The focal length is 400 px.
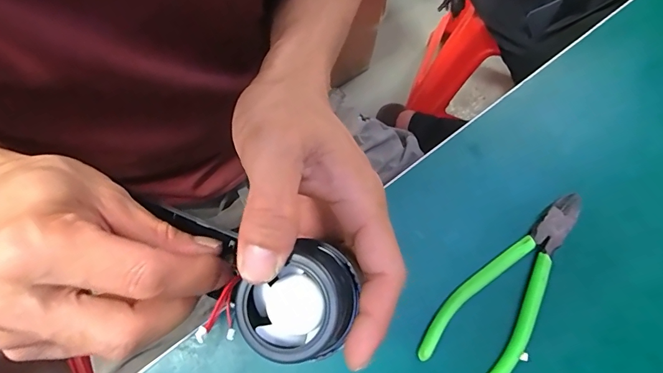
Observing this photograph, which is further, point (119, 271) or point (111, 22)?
point (111, 22)

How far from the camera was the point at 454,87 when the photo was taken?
0.843 m

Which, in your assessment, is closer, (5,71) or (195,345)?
(5,71)

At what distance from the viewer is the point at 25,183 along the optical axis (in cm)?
16.4

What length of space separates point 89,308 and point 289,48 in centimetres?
15.9

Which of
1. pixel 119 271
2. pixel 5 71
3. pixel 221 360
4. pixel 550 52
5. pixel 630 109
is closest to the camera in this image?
pixel 119 271

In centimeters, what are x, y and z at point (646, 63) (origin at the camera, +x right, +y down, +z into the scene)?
(28.2, -11.1, 36.4)

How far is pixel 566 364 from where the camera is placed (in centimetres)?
26.3

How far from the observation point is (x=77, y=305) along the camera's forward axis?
156 mm

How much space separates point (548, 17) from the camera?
533 millimetres

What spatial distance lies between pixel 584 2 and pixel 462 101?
2.000ft

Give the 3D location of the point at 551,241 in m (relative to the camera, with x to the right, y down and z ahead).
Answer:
(0.152, 0.038, 0.277)

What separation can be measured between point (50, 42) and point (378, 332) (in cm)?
21.8

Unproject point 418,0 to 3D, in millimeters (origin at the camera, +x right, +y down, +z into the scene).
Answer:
(251, -540, 1174)

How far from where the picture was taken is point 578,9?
509 millimetres

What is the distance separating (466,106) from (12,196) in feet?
3.563

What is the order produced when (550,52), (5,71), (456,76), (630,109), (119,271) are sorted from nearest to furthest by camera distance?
1. (119,271)
2. (5,71)
3. (630,109)
4. (550,52)
5. (456,76)

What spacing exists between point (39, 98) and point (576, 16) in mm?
580

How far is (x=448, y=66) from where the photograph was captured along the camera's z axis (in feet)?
2.708

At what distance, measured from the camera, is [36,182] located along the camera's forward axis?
0.544ft

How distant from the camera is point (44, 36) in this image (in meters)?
0.199

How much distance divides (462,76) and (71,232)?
0.794 m

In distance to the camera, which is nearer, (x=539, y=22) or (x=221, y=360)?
(x=221, y=360)
